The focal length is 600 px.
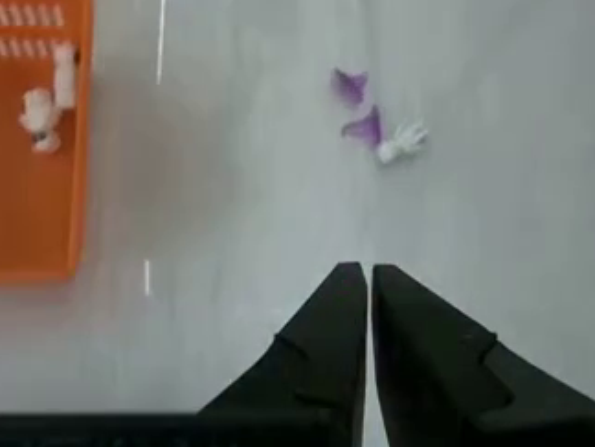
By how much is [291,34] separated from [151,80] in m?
0.092

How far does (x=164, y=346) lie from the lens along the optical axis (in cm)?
30.9

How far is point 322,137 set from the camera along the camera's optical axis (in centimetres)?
35.3

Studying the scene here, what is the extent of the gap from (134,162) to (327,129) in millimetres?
113

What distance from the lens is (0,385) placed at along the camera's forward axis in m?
0.294

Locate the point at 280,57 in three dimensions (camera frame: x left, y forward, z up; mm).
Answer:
(11, 366, 103)

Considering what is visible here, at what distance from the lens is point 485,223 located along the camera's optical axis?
13.74 inches

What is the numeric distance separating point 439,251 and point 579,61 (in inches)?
6.90

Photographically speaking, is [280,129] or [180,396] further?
[280,129]

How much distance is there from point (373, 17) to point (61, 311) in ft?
0.849

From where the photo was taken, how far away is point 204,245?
1.070 ft

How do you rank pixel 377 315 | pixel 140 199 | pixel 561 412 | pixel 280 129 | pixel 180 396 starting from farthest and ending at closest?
pixel 280 129
pixel 140 199
pixel 180 396
pixel 377 315
pixel 561 412

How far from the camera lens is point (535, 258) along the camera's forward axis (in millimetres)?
347

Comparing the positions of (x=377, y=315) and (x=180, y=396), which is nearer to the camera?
(x=377, y=315)

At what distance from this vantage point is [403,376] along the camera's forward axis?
8.2cm

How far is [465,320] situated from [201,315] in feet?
0.809

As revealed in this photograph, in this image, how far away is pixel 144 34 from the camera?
0.360m

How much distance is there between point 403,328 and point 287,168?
0.878 ft

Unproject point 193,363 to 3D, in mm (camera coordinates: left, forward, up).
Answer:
(52, 308, -70)

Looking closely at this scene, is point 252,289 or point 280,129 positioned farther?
point 280,129

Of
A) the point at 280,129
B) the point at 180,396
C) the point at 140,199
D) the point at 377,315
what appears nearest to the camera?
the point at 377,315

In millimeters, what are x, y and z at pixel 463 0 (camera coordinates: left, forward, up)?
(-114, 396, 153)

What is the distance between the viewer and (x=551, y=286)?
34.3 cm
